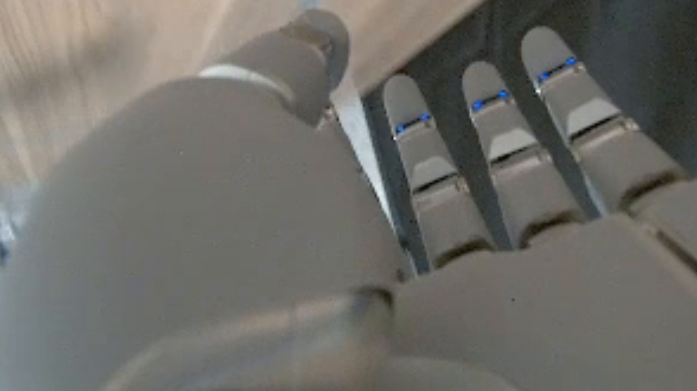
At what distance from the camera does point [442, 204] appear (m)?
0.126 metres.
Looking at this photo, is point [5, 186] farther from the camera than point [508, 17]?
Yes.
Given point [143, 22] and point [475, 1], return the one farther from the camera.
Point [475, 1].
